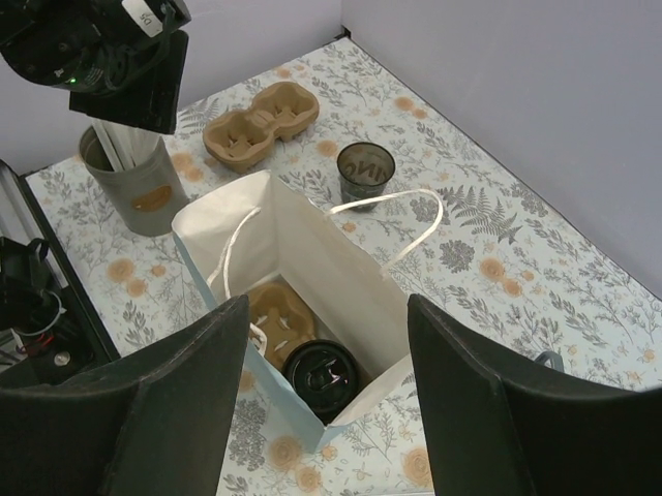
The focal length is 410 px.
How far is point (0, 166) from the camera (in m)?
0.69
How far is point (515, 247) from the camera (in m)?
0.67
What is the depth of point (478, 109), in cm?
75.4
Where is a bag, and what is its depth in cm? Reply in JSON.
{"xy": [251, 233], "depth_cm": 43.0}
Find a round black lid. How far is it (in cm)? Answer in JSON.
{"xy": [321, 369], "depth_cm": 44.1}
